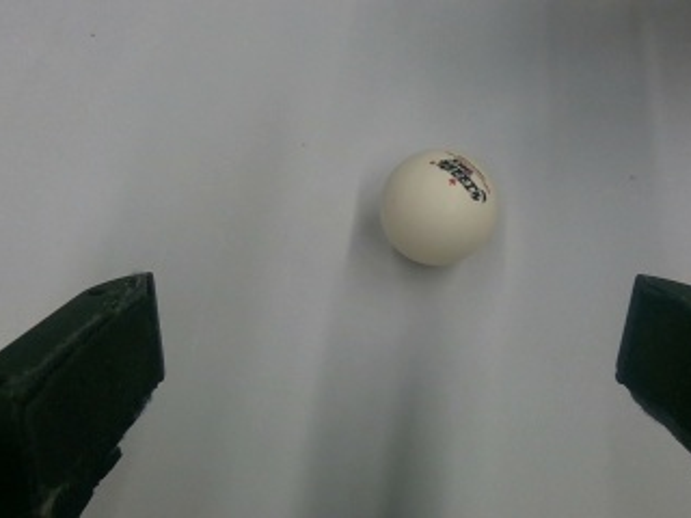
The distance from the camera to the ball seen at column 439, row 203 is 0.147m.
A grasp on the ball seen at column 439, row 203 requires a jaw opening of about 0.038m.
